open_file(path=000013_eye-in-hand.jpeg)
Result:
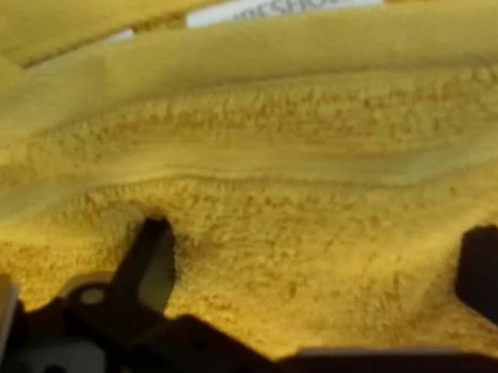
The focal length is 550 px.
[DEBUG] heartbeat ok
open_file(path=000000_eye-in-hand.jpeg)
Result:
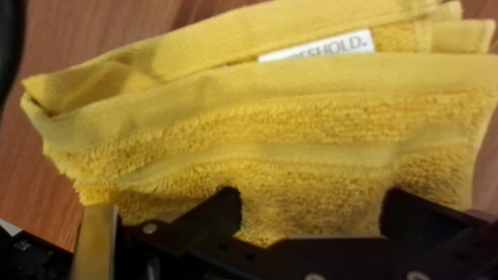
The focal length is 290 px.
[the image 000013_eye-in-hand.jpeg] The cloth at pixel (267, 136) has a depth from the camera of 14.0 centimeters.
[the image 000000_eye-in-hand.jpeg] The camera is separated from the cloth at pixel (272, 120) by 13.5 centimeters.
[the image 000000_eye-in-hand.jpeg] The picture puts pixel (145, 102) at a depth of 13.3 centimeters.
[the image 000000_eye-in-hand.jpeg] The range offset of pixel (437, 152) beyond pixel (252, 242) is 4.9 centimeters.
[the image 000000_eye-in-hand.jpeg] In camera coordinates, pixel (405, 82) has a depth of 12.7 centimeters.
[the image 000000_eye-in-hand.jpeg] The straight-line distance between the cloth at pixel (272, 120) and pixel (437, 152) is 7.9 centimeters.
